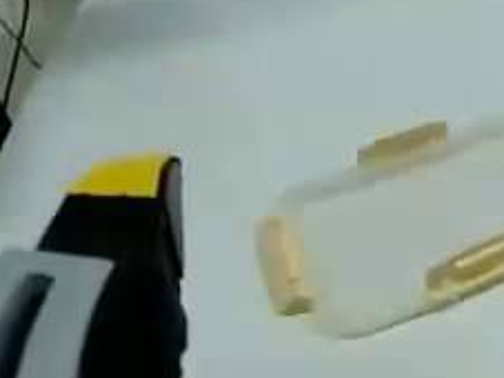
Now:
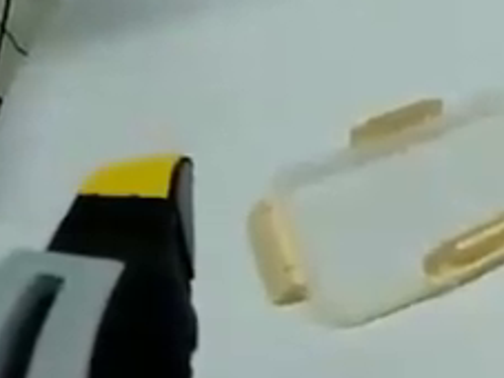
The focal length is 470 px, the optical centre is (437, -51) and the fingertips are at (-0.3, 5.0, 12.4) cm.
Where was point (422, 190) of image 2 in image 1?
[427, 209]
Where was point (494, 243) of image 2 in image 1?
[493, 261]
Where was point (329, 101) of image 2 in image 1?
[339, 119]
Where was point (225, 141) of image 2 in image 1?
[233, 156]
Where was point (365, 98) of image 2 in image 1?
[372, 122]
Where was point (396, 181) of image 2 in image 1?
[401, 200]
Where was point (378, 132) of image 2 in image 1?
[385, 153]
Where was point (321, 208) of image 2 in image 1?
[327, 224]
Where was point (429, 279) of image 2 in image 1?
[431, 294]
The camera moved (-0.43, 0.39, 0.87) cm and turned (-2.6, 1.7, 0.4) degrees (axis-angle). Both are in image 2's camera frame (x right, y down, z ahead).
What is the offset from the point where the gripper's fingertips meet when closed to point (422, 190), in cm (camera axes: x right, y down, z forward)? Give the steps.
Match in image 1: (427, 209)
Lens distortion: too large to triangulate
Depth ≈ 25.0 cm
Right of the camera ≈ -0.9 cm
Down from the camera ≈ 14.1 cm
Offset = (right, down, depth) − fingertips = (-0.9, 14.1, 25.0) − (-0.3, 5.0, 12.4) = (-0.6, 9.1, 12.6) cm
Between the fingers? no
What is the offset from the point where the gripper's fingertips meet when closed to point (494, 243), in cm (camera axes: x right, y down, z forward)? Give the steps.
Match in image 1: (493, 261)
Lens distortion: too large to triangulate
Depth ≈ 19.3 cm
Right of the camera ≈ 2.7 cm
Down from the camera ≈ 14.2 cm
Offset = (right, down, depth) − fingertips = (2.7, 14.2, 19.3) − (-0.3, 5.0, 12.4) = (3.0, 9.2, 6.9) cm
Between the fingers? no
